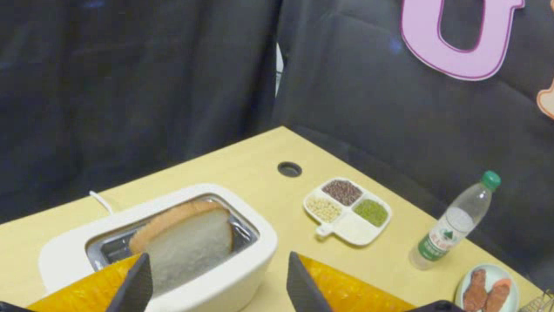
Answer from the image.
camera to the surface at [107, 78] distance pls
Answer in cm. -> About 54.7 cm.
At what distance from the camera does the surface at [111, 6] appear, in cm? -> About 45.7 cm.
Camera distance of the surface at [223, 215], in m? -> About 0.218 m.
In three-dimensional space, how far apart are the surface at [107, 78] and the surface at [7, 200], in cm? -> About 46.7 cm.
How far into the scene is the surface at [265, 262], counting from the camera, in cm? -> About 23.6 cm.
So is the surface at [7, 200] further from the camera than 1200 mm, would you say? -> No.
